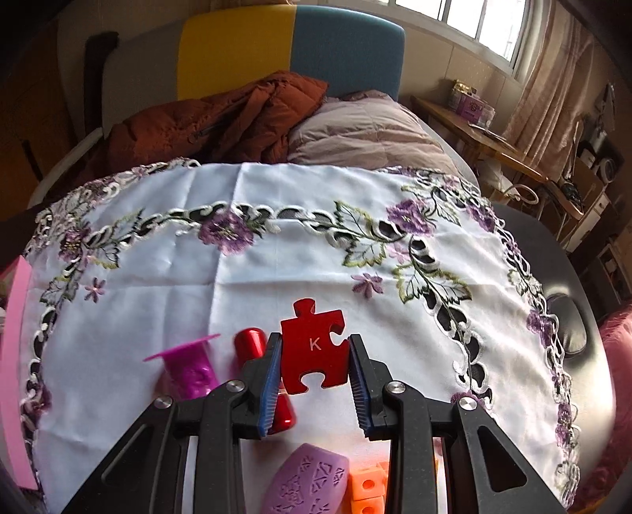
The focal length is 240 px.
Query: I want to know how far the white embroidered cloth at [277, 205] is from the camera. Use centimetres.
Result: Close to 25.9 centimetres.
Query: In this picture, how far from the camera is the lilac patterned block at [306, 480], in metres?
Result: About 0.100 metres from the camera.
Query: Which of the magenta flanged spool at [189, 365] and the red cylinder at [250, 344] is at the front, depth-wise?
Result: The magenta flanged spool, I think.
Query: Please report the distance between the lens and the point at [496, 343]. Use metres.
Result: 0.189 metres.
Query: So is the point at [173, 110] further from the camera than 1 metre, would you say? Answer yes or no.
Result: no
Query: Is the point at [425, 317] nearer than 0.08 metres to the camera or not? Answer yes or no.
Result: no
